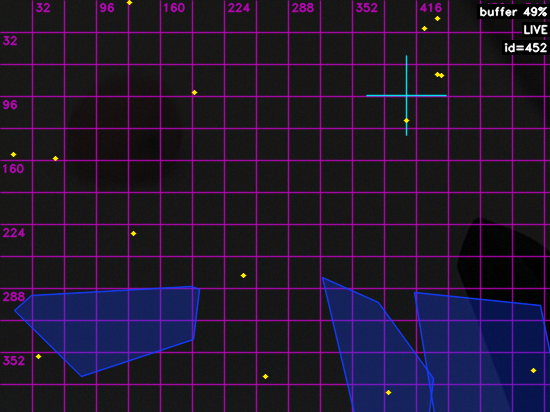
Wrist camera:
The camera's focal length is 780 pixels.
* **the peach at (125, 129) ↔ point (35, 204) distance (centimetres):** 6.0
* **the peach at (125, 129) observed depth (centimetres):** 40.0
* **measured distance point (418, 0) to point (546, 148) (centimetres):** 20.6
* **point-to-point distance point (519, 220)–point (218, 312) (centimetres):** 18.0
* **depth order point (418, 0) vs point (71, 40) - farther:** point (418, 0)
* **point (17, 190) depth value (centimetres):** 40.0
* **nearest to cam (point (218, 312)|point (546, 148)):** point (218, 312)
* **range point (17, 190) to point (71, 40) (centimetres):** 17.8
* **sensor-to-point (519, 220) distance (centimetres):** 44.7
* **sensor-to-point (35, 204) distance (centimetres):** 39.3
